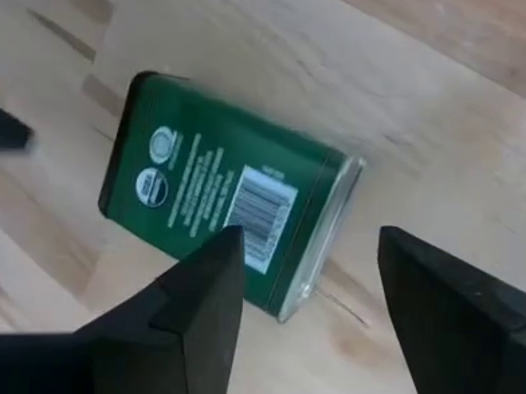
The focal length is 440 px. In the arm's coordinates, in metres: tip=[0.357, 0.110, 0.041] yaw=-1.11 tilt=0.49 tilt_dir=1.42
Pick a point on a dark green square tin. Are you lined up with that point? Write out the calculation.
Dark green square tin: at (214, 169)
Where the gripper would land: (361, 210)
Error right in the picture ≈ -0.040 m
Error up in the picture ≈ 0.016 m
Picture right, in the arm's axes = (cos(yaw), sin(yaw)) = (cos(-1.11), sin(-1.11)) = (0.445, -0.896)
Picture up, in the arm's axes = (-sin(yaw), cos(yaw)) = (0.896, 0.445)
Move = error right · picture right + error up · picture up = -0.040 · (0.445, -0.896) + 0.016 · (0.896, 0.445) = (-0.003, 0.043) m
Goal = tip + move = (0.357, 0.110) + (-0.003, 0.043) = (0.354, 0.153) m
Distance to move = √((-0.003)² + 0.043²) = 0.043 m
Lined up (within 0.02 m)? 0.043 ≥ 0.02, so no
